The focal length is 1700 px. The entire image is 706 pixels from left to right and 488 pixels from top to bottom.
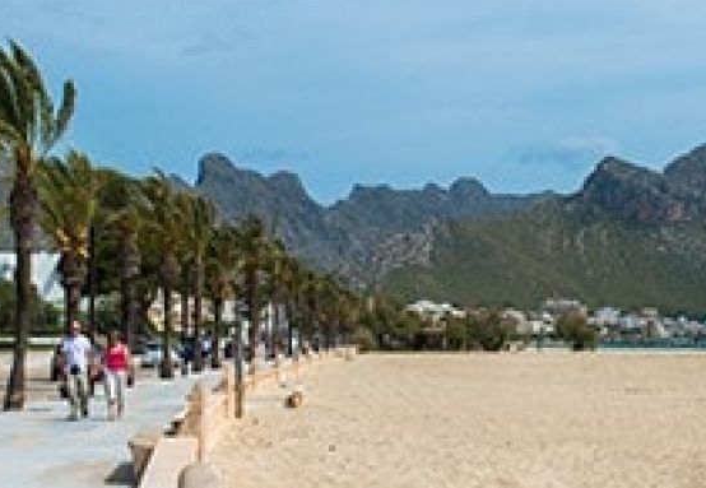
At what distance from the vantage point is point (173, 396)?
38.6 metres

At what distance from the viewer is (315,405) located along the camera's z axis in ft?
132

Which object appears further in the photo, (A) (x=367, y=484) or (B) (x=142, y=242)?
(B) (x=142, y=242)

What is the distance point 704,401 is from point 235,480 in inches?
1195

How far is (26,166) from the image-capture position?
31.7 meters

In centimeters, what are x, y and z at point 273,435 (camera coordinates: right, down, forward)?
(-133, 319, 2862)

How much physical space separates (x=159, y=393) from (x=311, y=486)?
852 inches

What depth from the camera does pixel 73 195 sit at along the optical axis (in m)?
42.3

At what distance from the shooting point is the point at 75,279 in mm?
42260

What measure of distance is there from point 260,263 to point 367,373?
6.60m

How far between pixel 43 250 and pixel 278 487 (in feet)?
167

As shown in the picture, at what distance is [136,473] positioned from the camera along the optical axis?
17510 millimetres

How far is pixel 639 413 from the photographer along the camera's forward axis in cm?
4055

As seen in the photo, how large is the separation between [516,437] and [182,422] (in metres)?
12.4

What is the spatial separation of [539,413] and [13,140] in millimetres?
14885

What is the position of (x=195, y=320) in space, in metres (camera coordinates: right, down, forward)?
(-5.21, 2.52, 56.61)

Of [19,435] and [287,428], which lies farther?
[287,428]

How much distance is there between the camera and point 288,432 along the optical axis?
29480 millimetres

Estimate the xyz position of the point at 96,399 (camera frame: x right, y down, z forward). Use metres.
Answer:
(-5.53, 3.34, 36.94)

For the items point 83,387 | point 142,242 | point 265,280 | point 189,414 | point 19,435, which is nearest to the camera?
point 189,414

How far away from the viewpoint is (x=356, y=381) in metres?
60.4

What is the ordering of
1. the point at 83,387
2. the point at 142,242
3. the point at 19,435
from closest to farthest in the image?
1. the point at 19,435
2. the point at 83,387
3. the point at 142,242

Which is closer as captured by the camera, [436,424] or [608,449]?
[608,449]
